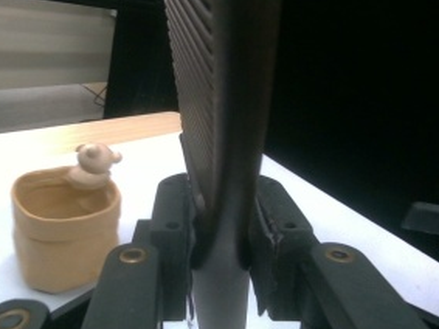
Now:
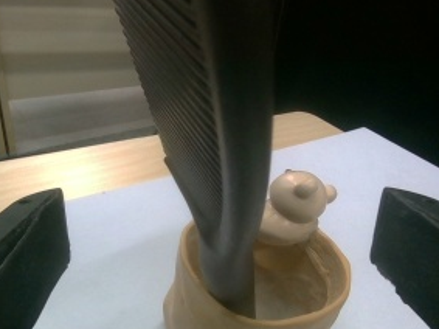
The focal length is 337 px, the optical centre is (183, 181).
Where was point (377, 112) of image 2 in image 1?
hidden
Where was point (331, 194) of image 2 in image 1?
[117, 157]
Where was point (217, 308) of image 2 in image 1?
[27, 214]
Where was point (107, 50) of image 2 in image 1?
[11, 50]
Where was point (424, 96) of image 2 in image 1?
[287, 103]
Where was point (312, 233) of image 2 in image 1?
[106, 181]
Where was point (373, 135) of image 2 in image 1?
hidden
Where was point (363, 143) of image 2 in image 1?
hidden
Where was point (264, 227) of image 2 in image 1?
[74, 177]
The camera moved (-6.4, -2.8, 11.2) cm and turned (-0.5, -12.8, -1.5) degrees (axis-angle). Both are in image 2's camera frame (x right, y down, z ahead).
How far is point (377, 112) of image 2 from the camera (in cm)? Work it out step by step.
In image 1: hidden, so can't triangulate
Depth by eye ~ 106.4 cm
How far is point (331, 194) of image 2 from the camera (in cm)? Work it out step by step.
In image 1: (117, 157)
Lens distortion: small
With the camera's turn undone = (117, 157) rotated by (0.5, 12.8, 1.5) degrees = (194, 154)
Shift in x = 194 - 331 = -137 px
Pixels from centre = 194 - 183 = 11 px
Depth = (focal length * move right - pixels from centre * move ahead) / shift = (337 * (-6.4) - 11 * 11.2) / (-137) = (-2156.8 - 123.2) / (-137) = -2280 / (-137) = 16.6 cm
